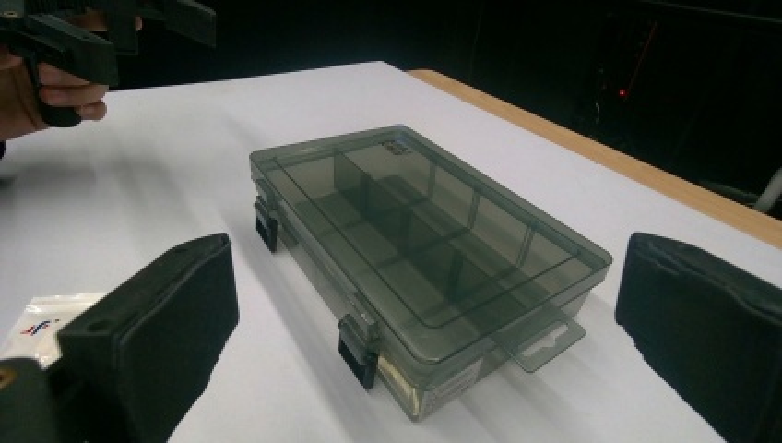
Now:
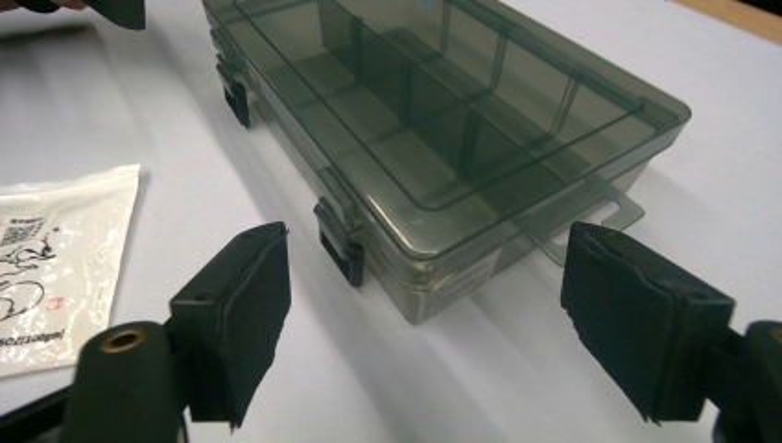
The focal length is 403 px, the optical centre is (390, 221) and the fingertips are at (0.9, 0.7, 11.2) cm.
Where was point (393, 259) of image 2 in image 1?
[404, 364]
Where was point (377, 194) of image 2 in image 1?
[392, 313]
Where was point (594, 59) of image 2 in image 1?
[544, 216]
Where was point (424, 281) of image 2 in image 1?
[427, 383]
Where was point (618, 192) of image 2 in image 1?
[567, 316]
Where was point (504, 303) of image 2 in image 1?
[486, 405]
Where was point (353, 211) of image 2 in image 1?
[374, 326]
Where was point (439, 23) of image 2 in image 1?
[427, 175]
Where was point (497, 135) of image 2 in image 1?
[473, 267]
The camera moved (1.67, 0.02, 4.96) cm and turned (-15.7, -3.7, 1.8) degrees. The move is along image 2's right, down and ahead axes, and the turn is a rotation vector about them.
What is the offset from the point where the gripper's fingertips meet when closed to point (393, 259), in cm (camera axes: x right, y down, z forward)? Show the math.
Match in image 1: (404, 364)
Lens distortion: small
With the camera's turn undone = (404, 364) rotated by (15.7, 3.7, -1.8) degrees = (431, 247)
Shift in x = 431 - 393 = 38 px
Pixels from centre = 431 - 390 = 41 px
Depth = (focal length × move right - pixels from centre × move ahead) / shift = (403 × 1.67 - 41 × 4.96) / 38 = (673.01 - 203.36) / 38 = 469.65 / 38 = 12.4 cm
Right of the camera = (x - centre x) × depth / focal length = (393 - 390) × 12.4 / 403 = 0.1 cm
Down from the camera = (y - centre y) × depth / focal length = (259 - 221) × 12.4 / 403 = 1.2 cm
Offset = (right, down, depth) - fingertips = (0.1, 1.2, 12.4) - (0.9, 0.7, 11.2) = (-0.8, 0.5, 1.2) cm
Between the fingers? maybe
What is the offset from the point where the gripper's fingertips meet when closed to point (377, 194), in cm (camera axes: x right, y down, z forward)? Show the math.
Match in image 1: (392, 313)
Lens distortion: small
With the camera's turn undone = (392, 313) rotated by (15.7, 3.7, -1.8) degrees = (419, 201)
Shift in x = 419 - 377 = 42 px
Pixels from centre = 419 - 390 = 29 px
Depth = (focal length × move right - pixels from centre × move ahead) / shift = (403 × 1.67 - 29 × 4.96) / 42 = (673.01 - 143.84) / 42 = 529.17 / 42 = 12.6 cm
Right of the camera = (x - centre x) × depth / focal length = (377 - 390) × 12.6 / 403 = -0.4 cm
Down from the camera = (y - centre y) × depth / focal length = (194 - 221) × 12.6 / 403 = -0.8 cm
Offset = (right, down, depth) - fingertips = (-0.4, -0.8, 12.6) - (0.9, 0.7, 11.2) = (-1.3, -1.5, 1.4) cm
Between the fingers? no
